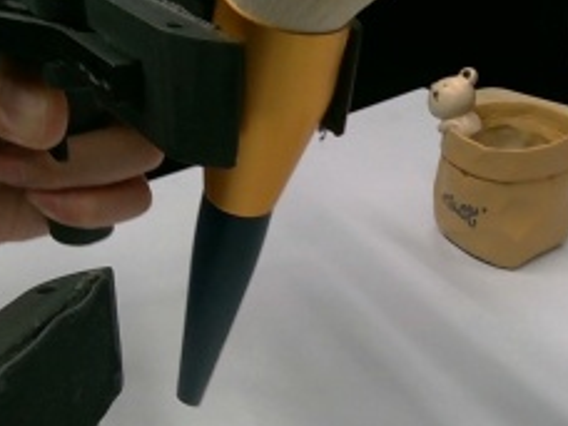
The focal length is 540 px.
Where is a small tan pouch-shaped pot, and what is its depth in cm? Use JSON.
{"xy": [506, 173], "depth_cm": 28.7}
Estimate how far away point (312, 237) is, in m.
0.381
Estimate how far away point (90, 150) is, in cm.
18.1
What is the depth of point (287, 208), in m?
0.423
